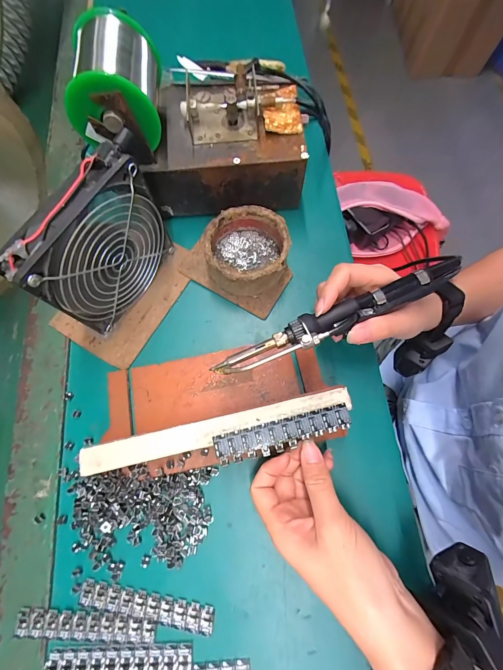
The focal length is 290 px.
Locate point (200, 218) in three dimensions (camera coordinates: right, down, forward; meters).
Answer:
(-0.059, -0.135, 0.335)

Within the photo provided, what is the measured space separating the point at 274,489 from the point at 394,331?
0.513ft

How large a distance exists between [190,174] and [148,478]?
0.916ft

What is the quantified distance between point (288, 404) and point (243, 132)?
258mm

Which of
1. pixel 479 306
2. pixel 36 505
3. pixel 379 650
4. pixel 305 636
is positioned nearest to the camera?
pixel 379 650

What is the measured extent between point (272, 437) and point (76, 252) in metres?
0.198

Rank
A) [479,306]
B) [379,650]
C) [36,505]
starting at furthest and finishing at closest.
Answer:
1. [479,306]
2. [36,505]
3. [379,650]

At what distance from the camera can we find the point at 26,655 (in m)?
0.221

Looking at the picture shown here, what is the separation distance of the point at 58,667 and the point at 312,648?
19.2 centimetres

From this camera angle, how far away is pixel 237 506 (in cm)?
24.8

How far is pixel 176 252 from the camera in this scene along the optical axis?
31.9cm

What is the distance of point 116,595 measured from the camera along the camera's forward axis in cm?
23.3

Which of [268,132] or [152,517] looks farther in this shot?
[268,132]

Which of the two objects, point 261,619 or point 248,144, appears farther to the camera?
point 248,144

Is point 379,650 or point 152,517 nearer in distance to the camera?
point 379,650

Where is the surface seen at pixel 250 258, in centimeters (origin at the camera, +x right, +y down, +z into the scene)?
(-0.2, -8.2, 31.3)

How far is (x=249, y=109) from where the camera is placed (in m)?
0.275

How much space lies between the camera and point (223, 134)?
277mm

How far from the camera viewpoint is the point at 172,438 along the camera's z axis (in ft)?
0.761

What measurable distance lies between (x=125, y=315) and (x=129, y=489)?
0.164 metres

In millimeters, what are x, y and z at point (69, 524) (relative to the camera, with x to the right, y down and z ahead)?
(-154, 161, 246)

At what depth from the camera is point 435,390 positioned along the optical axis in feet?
1.133

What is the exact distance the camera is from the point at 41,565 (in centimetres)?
23.9
